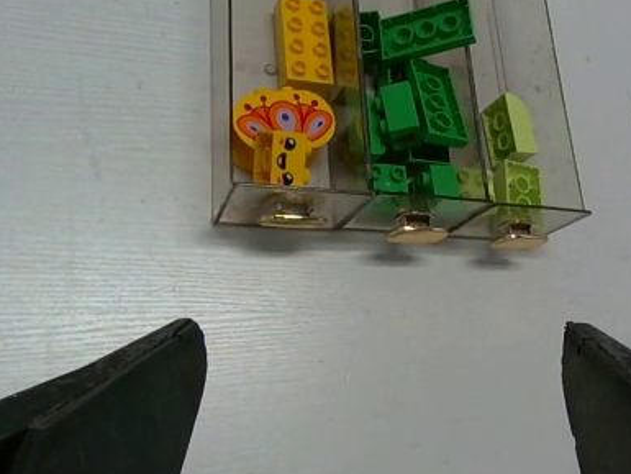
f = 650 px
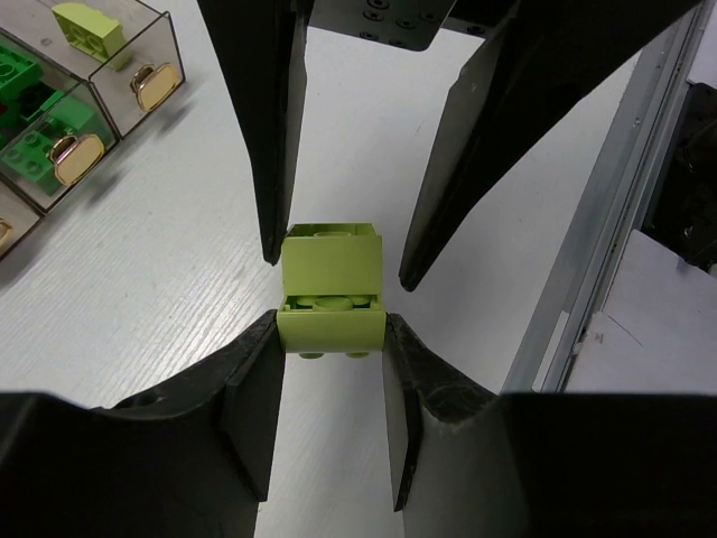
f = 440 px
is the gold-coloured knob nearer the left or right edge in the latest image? left
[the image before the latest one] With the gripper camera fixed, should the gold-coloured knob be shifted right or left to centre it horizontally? left
